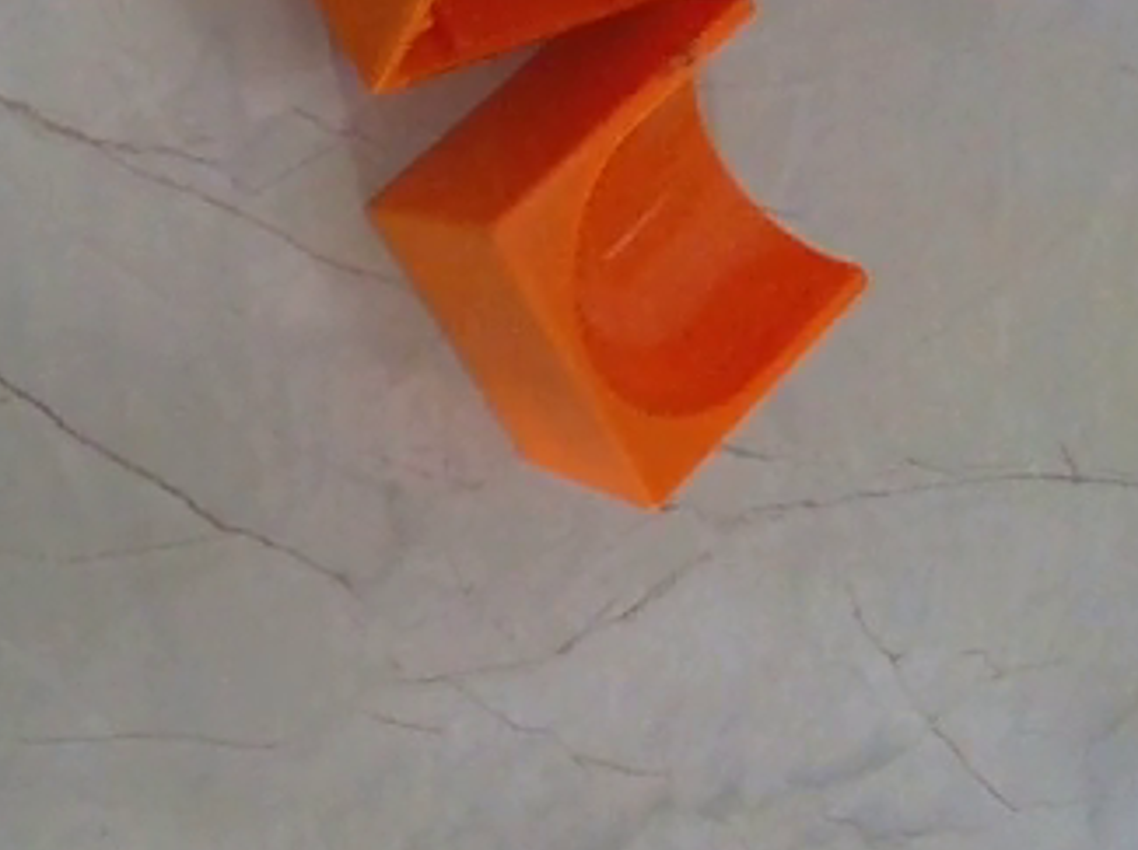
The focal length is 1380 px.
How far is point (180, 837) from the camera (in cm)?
12.4
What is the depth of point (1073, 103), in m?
0.168
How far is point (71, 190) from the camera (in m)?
0.104
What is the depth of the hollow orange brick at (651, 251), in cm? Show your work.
Physical size ~ 3.6 cm
Endpoints: (533, 65), (751, 408)
Apparent size = sqrt((751 - 533)**2 + (408 - 65)**2) = 406 px
Distance = focal length * physical size / apparent size = 1380 * 3.6 / 406 = 12.2 cm
